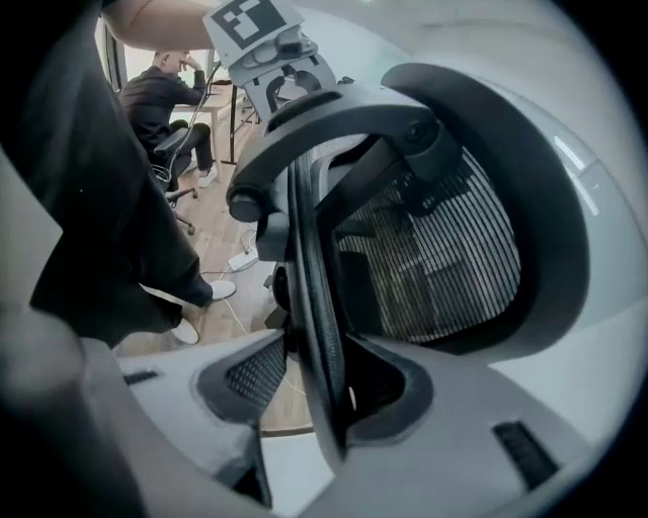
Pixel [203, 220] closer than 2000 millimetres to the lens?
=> yes
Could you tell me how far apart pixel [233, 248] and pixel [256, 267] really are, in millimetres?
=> 239
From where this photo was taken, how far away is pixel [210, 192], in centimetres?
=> 114.1
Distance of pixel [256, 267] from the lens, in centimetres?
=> 107.7
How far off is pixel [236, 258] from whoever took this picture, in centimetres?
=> 103.1
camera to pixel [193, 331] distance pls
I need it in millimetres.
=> 703
